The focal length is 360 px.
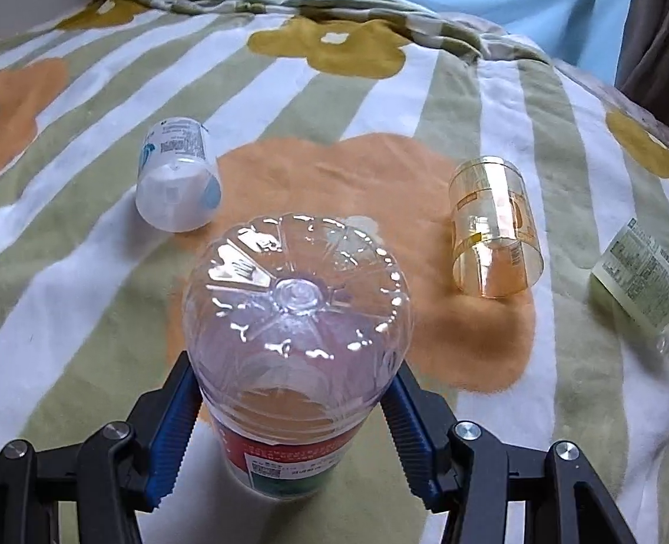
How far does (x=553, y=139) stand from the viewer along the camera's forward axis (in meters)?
0.360

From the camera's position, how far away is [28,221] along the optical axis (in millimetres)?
233

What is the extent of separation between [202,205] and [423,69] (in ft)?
1.256

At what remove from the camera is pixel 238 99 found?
0.364 metres

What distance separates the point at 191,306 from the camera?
84 mm

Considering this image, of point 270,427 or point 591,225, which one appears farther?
point 591,225

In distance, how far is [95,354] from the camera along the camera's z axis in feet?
0.579

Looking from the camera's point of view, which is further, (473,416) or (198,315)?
(473,416)

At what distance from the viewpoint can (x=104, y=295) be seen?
0.200 meters

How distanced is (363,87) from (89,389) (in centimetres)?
41.4

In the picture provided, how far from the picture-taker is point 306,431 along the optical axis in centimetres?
8.5

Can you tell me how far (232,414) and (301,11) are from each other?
70.6 centimetres

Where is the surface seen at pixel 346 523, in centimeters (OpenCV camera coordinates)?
(1.0, 11.9, 14.3)

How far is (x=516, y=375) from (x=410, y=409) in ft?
0.478

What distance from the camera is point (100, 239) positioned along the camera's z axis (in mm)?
229

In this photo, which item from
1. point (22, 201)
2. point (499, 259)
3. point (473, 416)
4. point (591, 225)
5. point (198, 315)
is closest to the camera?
point (198, 315)

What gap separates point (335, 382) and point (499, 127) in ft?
1.320

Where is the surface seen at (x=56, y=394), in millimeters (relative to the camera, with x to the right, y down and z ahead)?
(-158, 73, 156)

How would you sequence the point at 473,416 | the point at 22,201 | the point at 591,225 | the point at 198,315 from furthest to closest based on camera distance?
the point at 591,225
the point at 22,201
the point at 473,416
the point at 198,315

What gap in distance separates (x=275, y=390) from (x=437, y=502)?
44 millimetres

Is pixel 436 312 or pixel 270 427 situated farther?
pixel 436 312

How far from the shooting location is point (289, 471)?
10.8 centimetres

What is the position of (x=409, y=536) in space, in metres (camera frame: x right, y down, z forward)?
(0.041, 0.126, 0.138)
